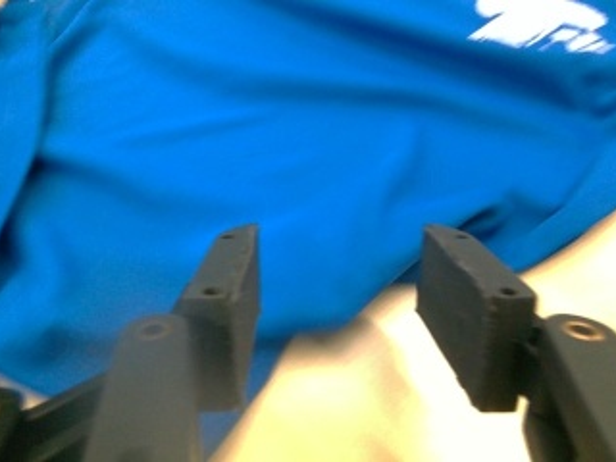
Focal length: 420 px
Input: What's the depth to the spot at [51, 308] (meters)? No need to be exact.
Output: 0.13m
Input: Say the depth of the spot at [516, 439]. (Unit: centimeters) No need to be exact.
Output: 12cm
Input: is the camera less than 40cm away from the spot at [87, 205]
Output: yep
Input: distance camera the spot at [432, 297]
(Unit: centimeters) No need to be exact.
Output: 9cm
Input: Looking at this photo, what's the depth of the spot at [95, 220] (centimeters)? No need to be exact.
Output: 16cm
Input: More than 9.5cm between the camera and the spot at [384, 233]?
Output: yep
